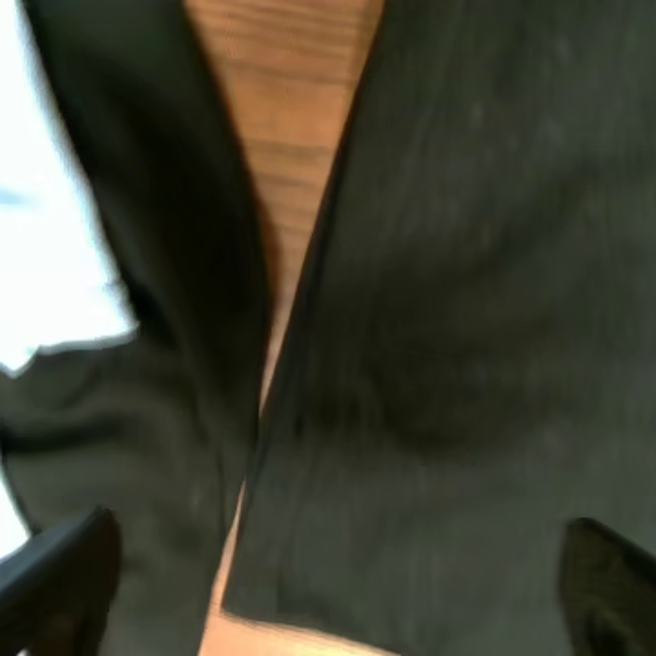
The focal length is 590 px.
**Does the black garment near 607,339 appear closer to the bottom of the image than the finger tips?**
no

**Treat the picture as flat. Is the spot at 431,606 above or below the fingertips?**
below

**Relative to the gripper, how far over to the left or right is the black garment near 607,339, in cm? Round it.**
8 to the right

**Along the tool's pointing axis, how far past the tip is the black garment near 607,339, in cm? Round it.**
8

